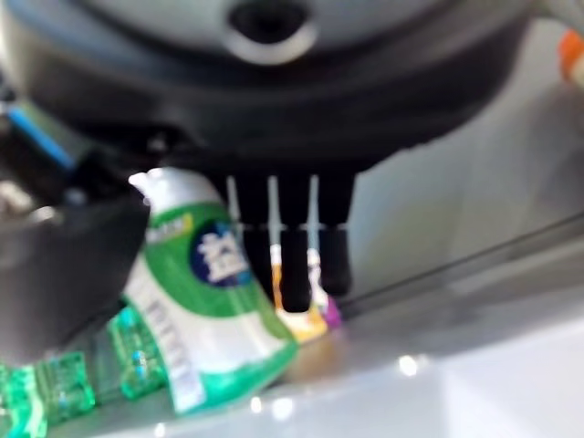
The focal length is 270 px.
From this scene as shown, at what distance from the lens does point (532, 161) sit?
0.823 feet

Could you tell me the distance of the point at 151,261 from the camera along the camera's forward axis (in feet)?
0.303

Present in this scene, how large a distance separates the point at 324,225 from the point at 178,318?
0.071m

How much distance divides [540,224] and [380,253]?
14.0 cm

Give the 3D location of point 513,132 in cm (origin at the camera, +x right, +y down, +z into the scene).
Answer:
(21.1, -9.0, 26.0)

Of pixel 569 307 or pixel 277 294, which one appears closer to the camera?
pixel 569 307

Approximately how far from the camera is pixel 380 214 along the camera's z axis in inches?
12.06

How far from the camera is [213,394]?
8.5cm

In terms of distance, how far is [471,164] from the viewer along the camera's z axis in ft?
0.894

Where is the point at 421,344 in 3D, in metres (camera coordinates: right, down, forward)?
(0.033, 0.029, 0.069)

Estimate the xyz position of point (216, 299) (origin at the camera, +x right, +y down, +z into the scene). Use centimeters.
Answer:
(-2.4, 2.3, 9.1)

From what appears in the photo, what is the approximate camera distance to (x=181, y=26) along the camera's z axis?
0.041 meters

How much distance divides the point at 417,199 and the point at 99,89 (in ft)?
0.971

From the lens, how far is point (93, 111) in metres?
0.053

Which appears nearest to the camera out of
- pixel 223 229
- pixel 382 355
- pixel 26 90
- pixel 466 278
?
pixel 26 90

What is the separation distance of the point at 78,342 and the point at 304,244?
8.9 cm

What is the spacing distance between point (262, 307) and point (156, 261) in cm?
3.9

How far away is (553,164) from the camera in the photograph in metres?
0.244

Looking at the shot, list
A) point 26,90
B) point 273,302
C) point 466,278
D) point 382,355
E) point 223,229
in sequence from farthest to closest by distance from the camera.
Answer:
point 466,278
point 273,302
point 223,229
point 382,355
point 26,90

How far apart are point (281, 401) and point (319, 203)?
0.076 metres

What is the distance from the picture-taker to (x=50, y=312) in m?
0.069

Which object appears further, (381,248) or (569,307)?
(381,248)

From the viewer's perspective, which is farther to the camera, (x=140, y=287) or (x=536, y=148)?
(x=536, y=148)
